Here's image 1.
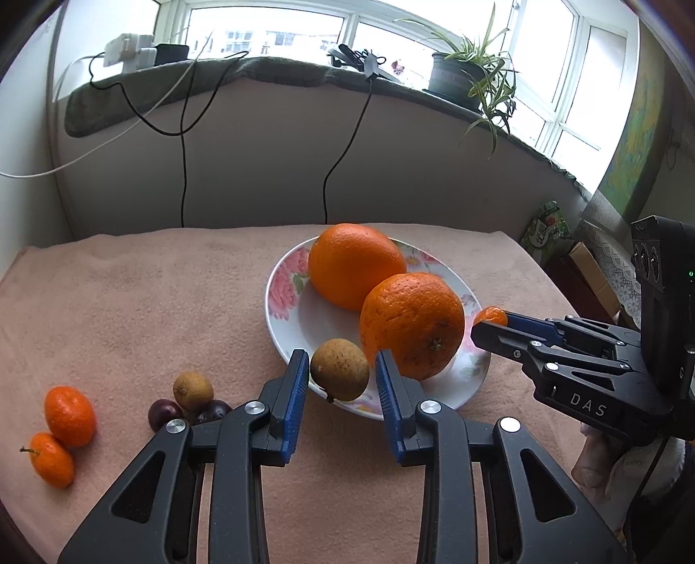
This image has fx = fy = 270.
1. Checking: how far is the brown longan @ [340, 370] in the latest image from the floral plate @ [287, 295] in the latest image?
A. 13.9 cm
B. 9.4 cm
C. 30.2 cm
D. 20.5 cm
B.
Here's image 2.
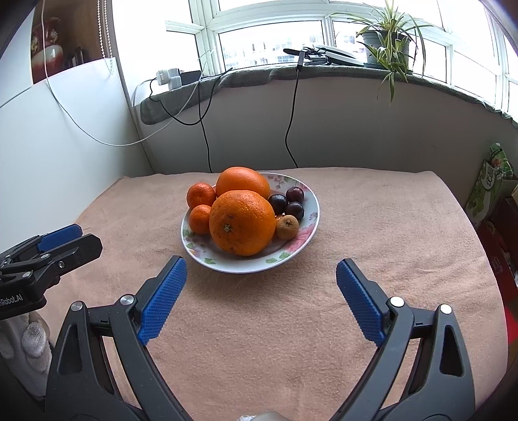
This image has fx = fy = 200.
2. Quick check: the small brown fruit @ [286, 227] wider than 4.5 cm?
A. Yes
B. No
B.
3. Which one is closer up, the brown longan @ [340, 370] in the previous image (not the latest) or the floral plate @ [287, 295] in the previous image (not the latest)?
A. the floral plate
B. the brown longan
B.
